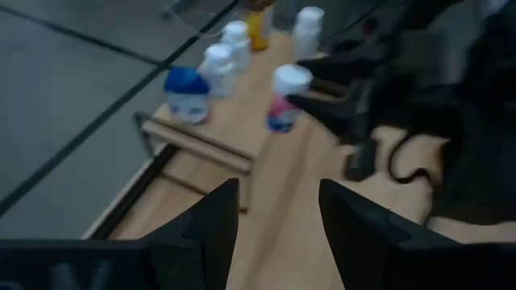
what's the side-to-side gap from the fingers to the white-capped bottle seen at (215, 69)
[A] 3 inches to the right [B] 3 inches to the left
[B]
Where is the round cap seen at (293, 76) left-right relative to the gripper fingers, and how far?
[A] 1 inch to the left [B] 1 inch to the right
[B]
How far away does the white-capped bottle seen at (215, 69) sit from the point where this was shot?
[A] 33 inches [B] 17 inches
[B]
